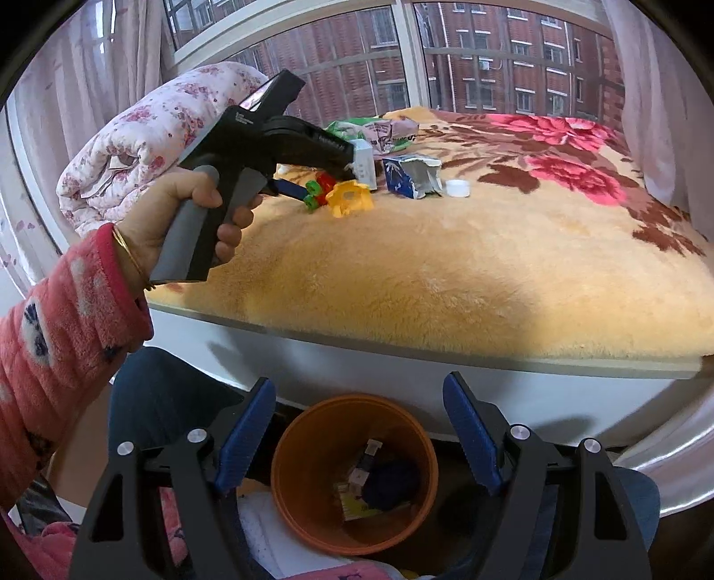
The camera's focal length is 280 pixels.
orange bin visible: yes
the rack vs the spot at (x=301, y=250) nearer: not in the image
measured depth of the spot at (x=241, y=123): 0.14 meters
